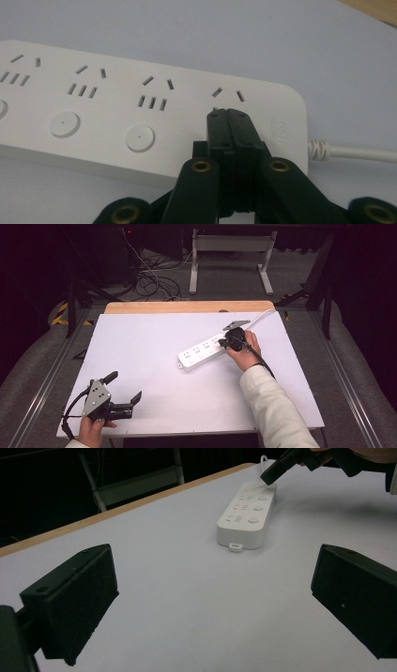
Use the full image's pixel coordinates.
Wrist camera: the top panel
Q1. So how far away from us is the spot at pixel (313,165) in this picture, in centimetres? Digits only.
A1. 14.9

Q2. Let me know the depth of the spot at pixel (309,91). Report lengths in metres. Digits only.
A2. 0.178

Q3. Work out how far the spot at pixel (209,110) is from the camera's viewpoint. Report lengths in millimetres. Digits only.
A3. 131

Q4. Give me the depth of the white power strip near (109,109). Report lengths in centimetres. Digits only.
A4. 13.0

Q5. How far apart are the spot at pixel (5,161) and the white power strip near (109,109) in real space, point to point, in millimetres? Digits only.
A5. 81

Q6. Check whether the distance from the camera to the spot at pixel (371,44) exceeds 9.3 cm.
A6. yes

